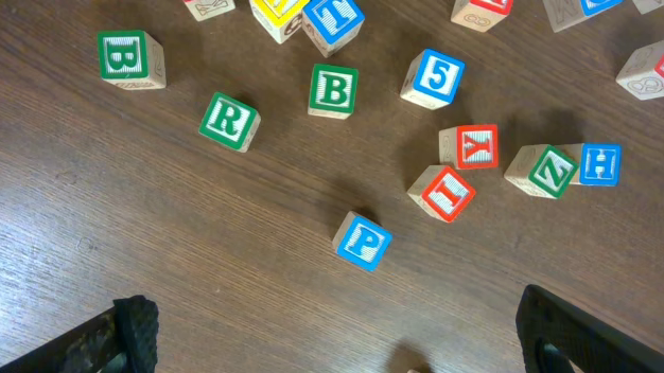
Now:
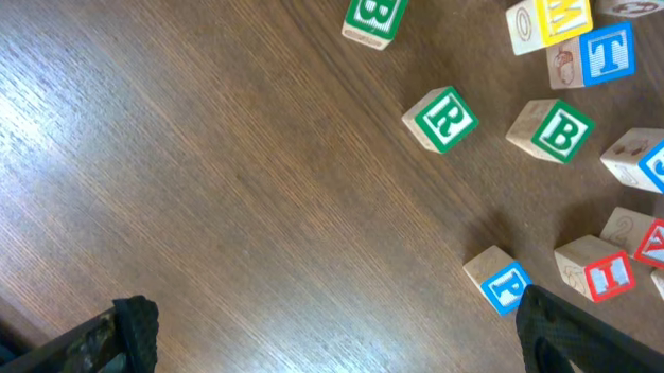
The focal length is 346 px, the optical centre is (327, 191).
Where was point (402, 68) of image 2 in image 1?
[189, 94]
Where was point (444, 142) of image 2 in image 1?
[236, 139]
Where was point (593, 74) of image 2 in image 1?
[332, 33]
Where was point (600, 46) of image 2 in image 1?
[325, 9]
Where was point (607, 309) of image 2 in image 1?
[485, 225]
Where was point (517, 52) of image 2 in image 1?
[278, 41]
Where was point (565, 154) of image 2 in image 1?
[346, 105]
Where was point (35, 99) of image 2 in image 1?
out of view
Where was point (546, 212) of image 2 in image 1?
[380, 161]
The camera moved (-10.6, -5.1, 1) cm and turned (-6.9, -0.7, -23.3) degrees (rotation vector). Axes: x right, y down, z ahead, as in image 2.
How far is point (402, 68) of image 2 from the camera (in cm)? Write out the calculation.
Same point in image 1: (189, 94)
Lens distortion: small
Without the rotation = (189, 94) rotated by (6.9, 0.7, 23.3) degrees = (247, 0)
Disparity in x = 247 - 402 = -155 px
Pixels from centre = 247 - 327 = -80 px
Depth = (focal length · move right - pixels from centre · move ahead) / disparity = (346 · (-10.6) - (-80) · 1) / (-155) = (-3667.6 - (-80)) / (-155) = -3587.6 / (-155) = 23.1 cm
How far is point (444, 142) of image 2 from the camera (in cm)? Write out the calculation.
Same point in image 1: (236, 139)
Lens distortion: small
Without the rotation = (236, 139) rotated by (6.9, 0.7, 23.3) degrees = (275, 64)
Disparity in x = 275 - 444 = -169 px
Pixels from centre = 275 - 327 = -52 px
Depth = (focal length · move right - pixels from centre · move ahead) / disparity = (346 · (-10.6) - (-52) · 1) / (-169) = (-3667.6 - (-52)) / (-169) = -3615.6 / (-169) = 21.4 cm
